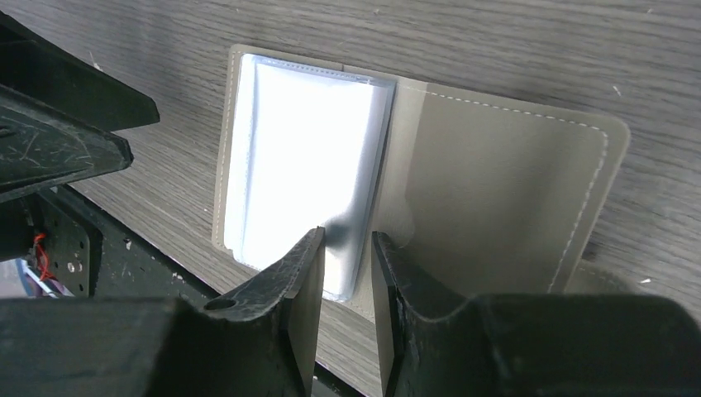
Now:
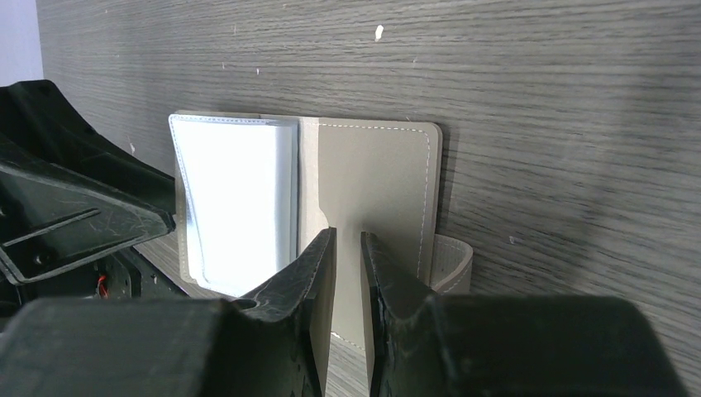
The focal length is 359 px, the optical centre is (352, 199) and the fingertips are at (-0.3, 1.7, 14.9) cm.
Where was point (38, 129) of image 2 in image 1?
out of view
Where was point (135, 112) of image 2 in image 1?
[108, 20]
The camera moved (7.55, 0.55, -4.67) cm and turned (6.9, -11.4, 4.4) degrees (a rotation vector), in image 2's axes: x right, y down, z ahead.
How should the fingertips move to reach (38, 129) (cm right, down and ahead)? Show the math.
Same point in image 1: out of view, so can't triangulate
Depth ≈ 20.5 cm
Right of the camera ≈ -18.2 cm
Down from the camera ≈ -4.1 cm
Offset = (right, down, depth) - fingertips = (-18.2, -4.1, 20.5) - (-0.3, 1.7, 14.9) = (-17.9, -5.8, 5.6) cm
Would the fingertips close on that exact spot? no
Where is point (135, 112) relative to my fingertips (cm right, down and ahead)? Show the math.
Same point in image 1: (108, 20)
Lens distortion: small
Corrected for the turn = (108, 20) rotated by (-6.9, 11.4, -4.4) degrees = (200, 100)
Shift in x = 200 - 135 = 65 px
Pixels from centre = 200 - 352 = -152 px
Depth = (focal length · move right - pixels from centre · move ahead) / shift = (359 · 7.55 - (-152) · (-4.67)) / 65 = (2710.45 - 709.84) / 65 = 2000.61 / 65 = 30.8 cm
Right of the camera ≈ -18.9 cm
Down from the camera ≈ -7.6 cm
Offset = (right, down, depth) - fingertips = (-18.9, -7.6, 30.8) - (-0.3, 1.7, 14.9) = (-18.6, -9.3, 15.9) cm
Would the fingertips close on that exact spot? no
